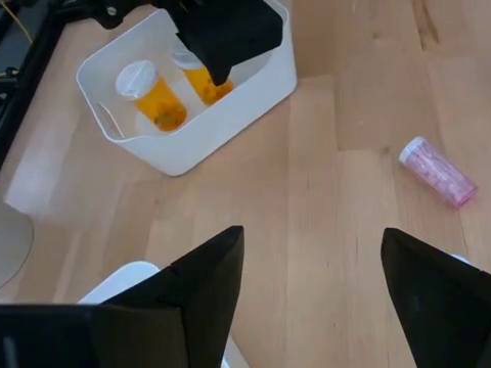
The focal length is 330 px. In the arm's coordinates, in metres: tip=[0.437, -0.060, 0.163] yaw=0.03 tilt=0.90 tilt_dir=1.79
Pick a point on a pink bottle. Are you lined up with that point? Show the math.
Pink bottle: pixel (438, 175)
Spot straight below the gripper: (347, 320)
Gap right in the image ≈ 0.083 m
Gap up in the image ≈ 0.103 m
Image right, in the arm's axes = (cos(yaw), sin(yaw)) = (cos(0.03), sin(0.03)) = (1.000, 0.030)
Image up, in the arm's axes = (-sin(yaw), cos(yaw)) = (-0.030, 1.000)
Move = gap right * image right + gap up * image up = 0.083 * (1.000, 0.030) + 0.103 * (-0.030, 1.000) = (0.080, 0.105) m
Goal = tip + move = (0.437, -0.060) + (0.080, 0.105) = (0.517, 0.045) m
Length of the move = sqrt(0.080^2 + 0.105^2) = 0.132 m
Lined up (within 0.02 m)? 0.132 >= 0.02, so no
